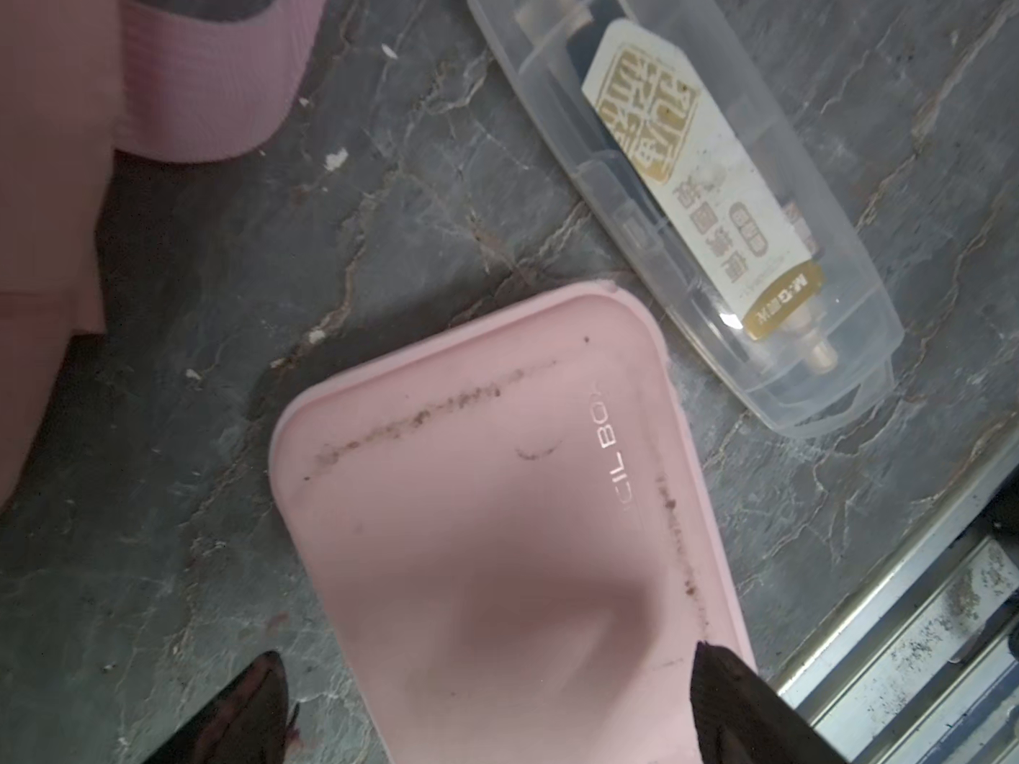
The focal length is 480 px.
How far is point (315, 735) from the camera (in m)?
0.14
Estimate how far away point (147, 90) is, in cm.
10.4
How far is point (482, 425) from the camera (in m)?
0.11
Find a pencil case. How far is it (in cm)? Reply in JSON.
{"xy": [480, 524], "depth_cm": 11.0}
